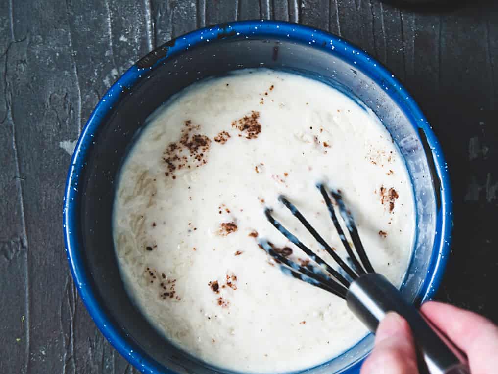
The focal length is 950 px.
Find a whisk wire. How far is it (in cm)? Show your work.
Location: (322, 267)
Edge pixels: (278, 199), (355, 279)
Span in pixels = sqrt((355 - 278)^2 + (279 - 199)^2) = 111 px
Physical span: about 4.8 cm
Depth = focal length * physical span / span in pixels = 950 * 4.8 / 111 = 41.1 cm
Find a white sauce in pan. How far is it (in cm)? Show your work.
Location: (226, 217)
Edge pixels: (184, 349), (325, 86)
Span in pixels = sqrt((325 - 184)^2 + (349 - 86)^2) = 298 px
Physical span: about 13.3 cm
Depth = focal length * physical span / span in pixels = 950 * 13.3 / 298 = 42.4 cm
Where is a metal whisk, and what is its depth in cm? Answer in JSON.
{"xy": [373, 297], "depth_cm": 36.8}
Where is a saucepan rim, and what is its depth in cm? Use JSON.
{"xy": [89, 140], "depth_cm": 39.1}
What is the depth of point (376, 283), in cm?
37.3
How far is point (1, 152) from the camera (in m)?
0.444
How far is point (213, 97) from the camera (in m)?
0.430
